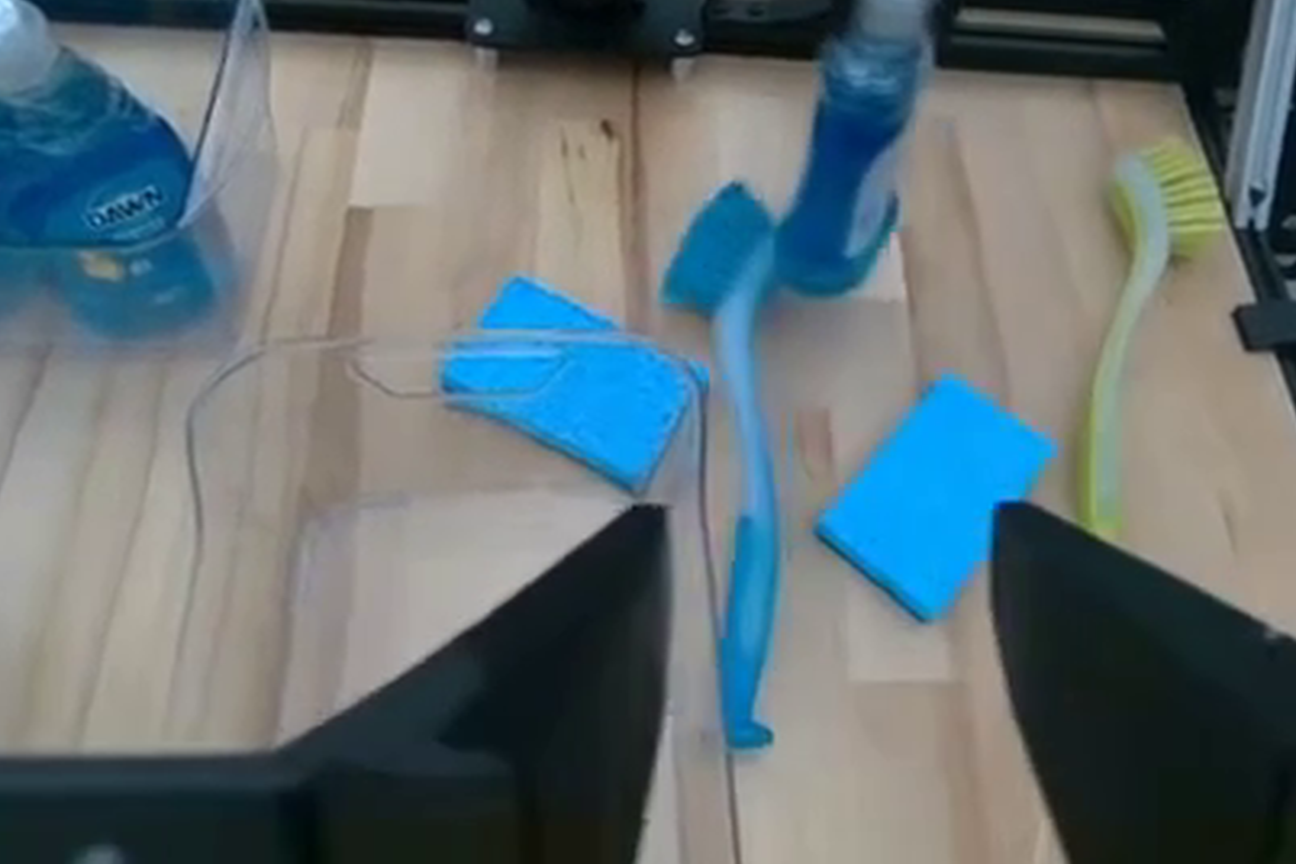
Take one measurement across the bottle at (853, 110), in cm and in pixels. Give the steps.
True size: about 3.4 cm
Edge pixels: (820, 102), (908, 123)
Apparent size = sqrt((908 - 820)^2 + (123 - 102)^2) = 90 px
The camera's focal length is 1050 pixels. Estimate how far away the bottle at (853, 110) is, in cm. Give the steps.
Depth = focal length * true size / apparent size = 1050 * 3.4 / 90 = 39.7 cm
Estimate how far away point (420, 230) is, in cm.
50.9
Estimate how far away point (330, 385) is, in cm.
46.1
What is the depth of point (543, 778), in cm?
6.2
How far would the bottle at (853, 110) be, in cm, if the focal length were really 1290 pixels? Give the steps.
Depth = focal length * true size / apparent size = 1290 * 3.4 / 90 = 48.7 cm
